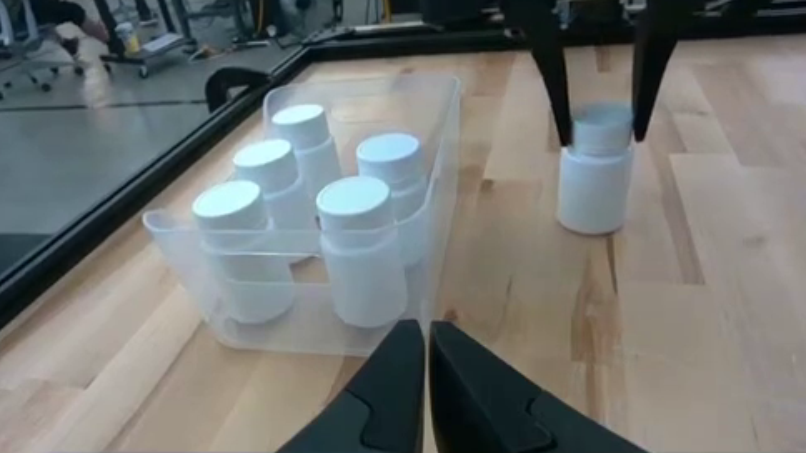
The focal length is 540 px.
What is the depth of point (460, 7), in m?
0.278
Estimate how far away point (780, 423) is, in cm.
20.9
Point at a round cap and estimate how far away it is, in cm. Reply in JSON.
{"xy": [265, 162], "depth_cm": 30.0}
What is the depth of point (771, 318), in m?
0.254
